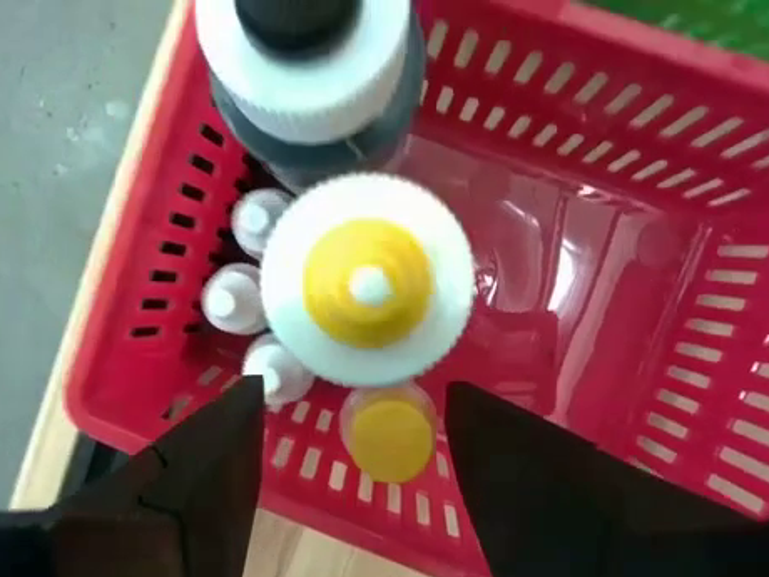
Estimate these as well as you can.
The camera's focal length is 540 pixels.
How far up or down in the gripper frame must the TCP shift to be aligned with the yellow cap @ (x=366, y=281)? No need to be exact.

4 cm up

how far from the small white-capped bottle @ (x=271, y=362) are the gripper tips right now
No need to be exact.

3 cm

